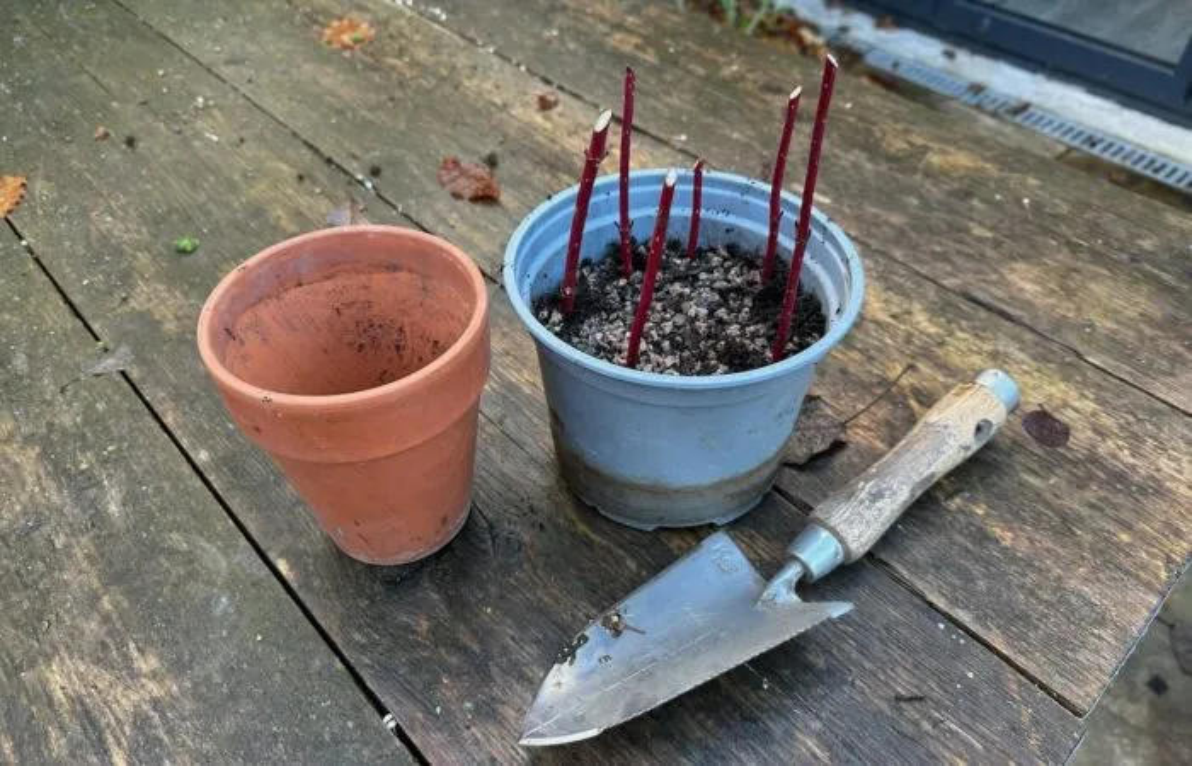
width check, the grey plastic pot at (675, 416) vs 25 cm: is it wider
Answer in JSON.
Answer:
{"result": false}
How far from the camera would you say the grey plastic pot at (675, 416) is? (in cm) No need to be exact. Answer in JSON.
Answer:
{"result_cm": 54}
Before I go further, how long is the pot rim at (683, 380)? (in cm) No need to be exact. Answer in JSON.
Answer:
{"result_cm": 15}
